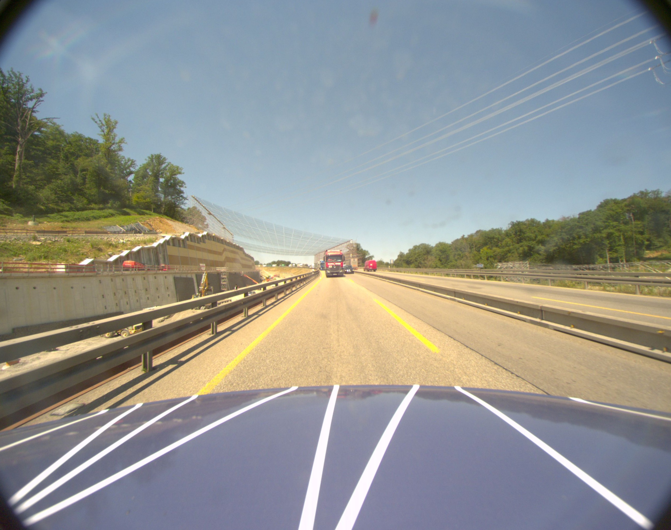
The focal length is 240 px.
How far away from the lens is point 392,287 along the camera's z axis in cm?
1697

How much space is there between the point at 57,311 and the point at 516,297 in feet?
148

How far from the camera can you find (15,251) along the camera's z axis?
3387 centimetres

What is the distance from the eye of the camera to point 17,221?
4576cm

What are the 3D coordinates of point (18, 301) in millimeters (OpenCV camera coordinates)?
(-33503, 3521, 24773)

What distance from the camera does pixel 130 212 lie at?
78970mm

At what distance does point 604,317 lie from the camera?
6.75m

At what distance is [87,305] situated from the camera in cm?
3173

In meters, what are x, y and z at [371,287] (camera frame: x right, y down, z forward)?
(2.58, 1.47, 17.43)

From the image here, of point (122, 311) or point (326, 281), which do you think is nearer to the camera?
point (326, 281)

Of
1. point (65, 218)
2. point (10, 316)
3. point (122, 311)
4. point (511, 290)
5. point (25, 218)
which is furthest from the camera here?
point (65, 218)

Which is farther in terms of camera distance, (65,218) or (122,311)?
(65,218)

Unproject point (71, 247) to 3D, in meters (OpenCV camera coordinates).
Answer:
(-45.78, -3.40, 40.62)

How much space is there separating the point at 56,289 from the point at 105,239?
1006 inches

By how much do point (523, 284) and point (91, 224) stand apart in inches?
3331

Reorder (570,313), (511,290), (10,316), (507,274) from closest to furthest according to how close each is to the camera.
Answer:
1. (570,313)
2. (511,290)
3. (507,274)
4. (10,316)

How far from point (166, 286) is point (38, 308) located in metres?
23.1

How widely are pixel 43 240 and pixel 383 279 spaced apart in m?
56.2

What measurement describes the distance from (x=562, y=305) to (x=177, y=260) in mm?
71439

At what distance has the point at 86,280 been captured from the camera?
32.2 metres

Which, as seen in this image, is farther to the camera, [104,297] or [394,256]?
[394,256]

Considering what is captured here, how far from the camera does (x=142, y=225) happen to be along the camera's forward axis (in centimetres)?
6647

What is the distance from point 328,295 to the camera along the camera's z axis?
13.7 m
